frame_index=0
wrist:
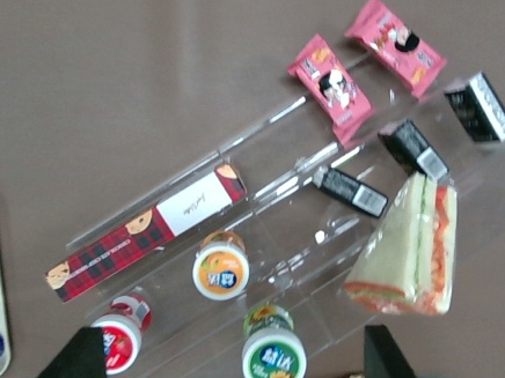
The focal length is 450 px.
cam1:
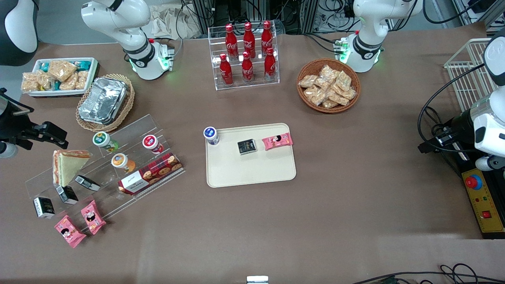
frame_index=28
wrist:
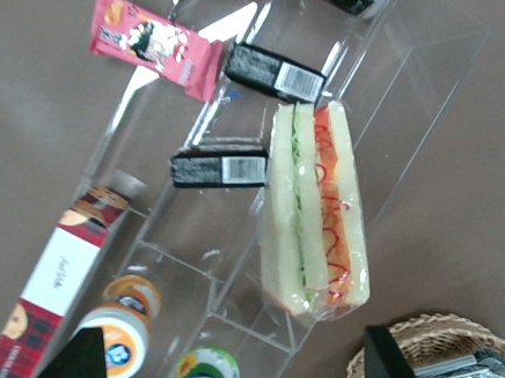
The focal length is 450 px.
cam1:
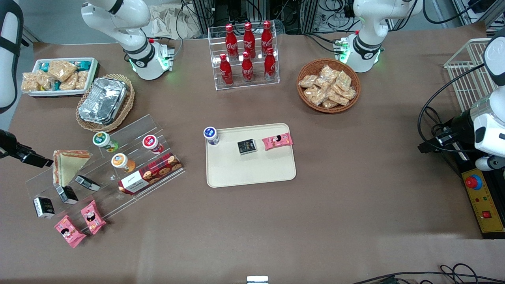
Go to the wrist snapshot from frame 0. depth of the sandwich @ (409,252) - 377 mm
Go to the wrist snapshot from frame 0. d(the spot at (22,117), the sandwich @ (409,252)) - 505 mm
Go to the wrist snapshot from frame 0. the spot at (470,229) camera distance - 614 mm
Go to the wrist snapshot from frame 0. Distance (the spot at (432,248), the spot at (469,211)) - 263 mm
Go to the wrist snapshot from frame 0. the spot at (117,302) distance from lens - 510 mm
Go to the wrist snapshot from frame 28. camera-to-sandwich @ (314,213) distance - 265 mm
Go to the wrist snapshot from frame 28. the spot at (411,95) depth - 463 mm
